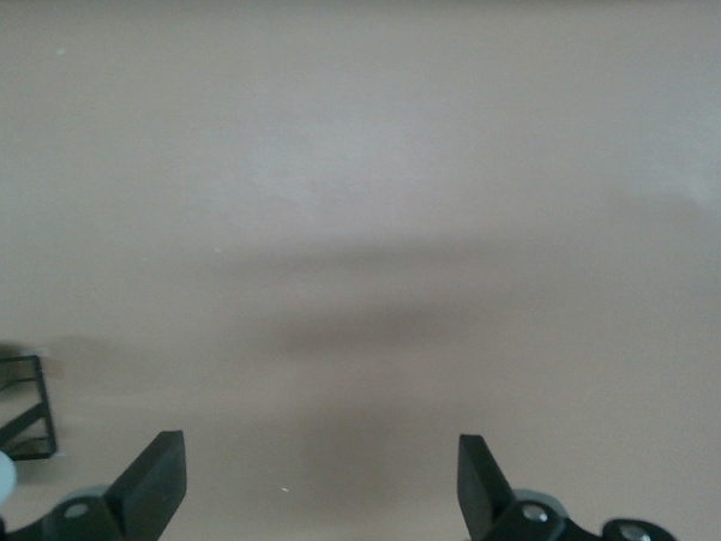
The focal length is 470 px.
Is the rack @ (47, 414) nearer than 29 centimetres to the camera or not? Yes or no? no
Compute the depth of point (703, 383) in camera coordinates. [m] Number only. 0.611
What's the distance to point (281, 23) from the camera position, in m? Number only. 0.522
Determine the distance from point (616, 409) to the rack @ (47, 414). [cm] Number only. 72.6
